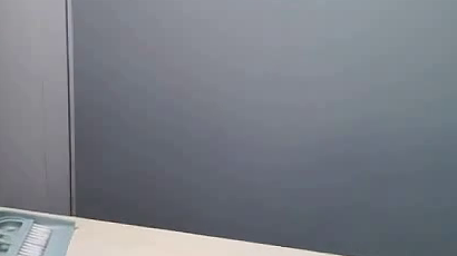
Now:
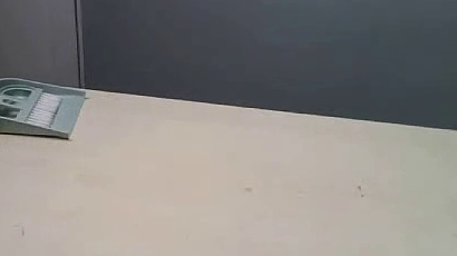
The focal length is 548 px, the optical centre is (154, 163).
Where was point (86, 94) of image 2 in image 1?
[76, 223]
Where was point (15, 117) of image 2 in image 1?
[5, 252]
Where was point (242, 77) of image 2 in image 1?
[228, 195]
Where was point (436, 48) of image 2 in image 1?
[412, 175]
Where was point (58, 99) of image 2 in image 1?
[48, 231]
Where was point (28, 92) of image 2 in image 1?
[19, 224]
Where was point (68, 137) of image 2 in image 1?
out of view
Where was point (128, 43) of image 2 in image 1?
[119, 161]
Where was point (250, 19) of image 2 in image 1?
[235, 143]
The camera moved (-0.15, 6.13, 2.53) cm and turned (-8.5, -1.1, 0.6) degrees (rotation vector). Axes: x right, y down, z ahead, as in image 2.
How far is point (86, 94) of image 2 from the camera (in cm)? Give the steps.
In image 1: (76, 223)
Lens distortion: small
With the camera's turn undone = (76, 223) rotated by (8.5, 1.1, -0.6) degrees = (87, 142)
Disparity in y = 142 − 94 = 48 px
Pixels from centre = 142 − 163 = -21 px
Depth = (focal length × move down − pixels from centre × move ahead) / disparity = (548 × 6.13 − (-21) × 2.53) / 48 = (3359.24 − (-53.13)) / 48 = 3412.37 / 48 = 71.1 cm
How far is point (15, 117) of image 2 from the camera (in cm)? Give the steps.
In image 1: (5, 252)
Lens distortion: small
With the camera's turn undone = (5, 252) rotated by (8.5, 1.1, -0.6) degrees = (19, 171)
Disparity in y = 171 − 117 = 54 px
Pixels from centre = 171 − 163 = 8 px
Depth = (focal length × move down − pixels from centre × move ahead) / disparity = (548 × 6.13 − 8 × 2.53) / 54 = (3359.24 − 20.24) / 54 = 3339 / 54 = 61.8 cm
